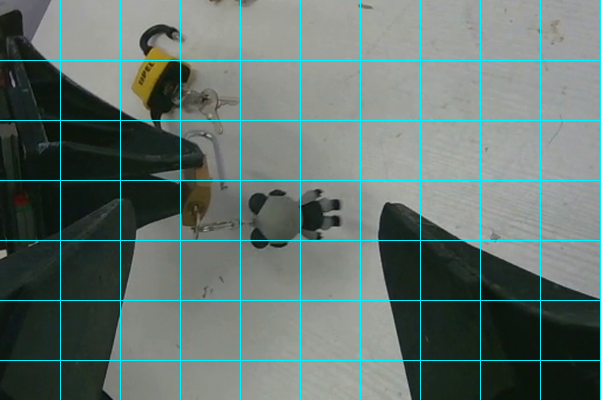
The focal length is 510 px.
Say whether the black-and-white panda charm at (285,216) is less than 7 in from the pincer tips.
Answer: Yes.
